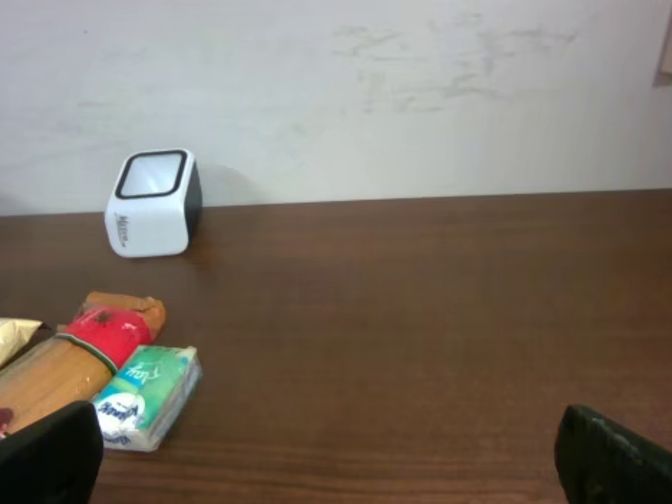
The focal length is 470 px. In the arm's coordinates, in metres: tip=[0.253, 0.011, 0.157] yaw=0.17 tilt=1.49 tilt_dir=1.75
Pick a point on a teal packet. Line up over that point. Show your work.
Teal packet: at (144, 397)
Where the gripper would land: below the picture
Offset right in the picture ≈ -0.133 m
Offset up in the picture ≈ 0.153 m
Picture right, in the arm's axes = (cos(yaw), sin(yaw)) = (cos(0.17), sin(0.17)) = (0.986, 0.169)
Picture up, in the arm's axes = (-sin(yaw), cos(yaw)) = (-0.169, 0.986)
Move = offset right × picture right + offset up × picture up = -0.133 × (0.986, 0.169) + 0.153 × (-0.169, 0.986) = (-0.157, 0.128) m
New position = tip + move = (0.253, 0.011) + (-0.157, 0.128) = (0.096, 0.139) m
Length of the move = √((-0.157)² + 0.128²) = 0.203 m
Lined up before the move (within 0.02 m)? 0.203 ≥ 0.02, so no
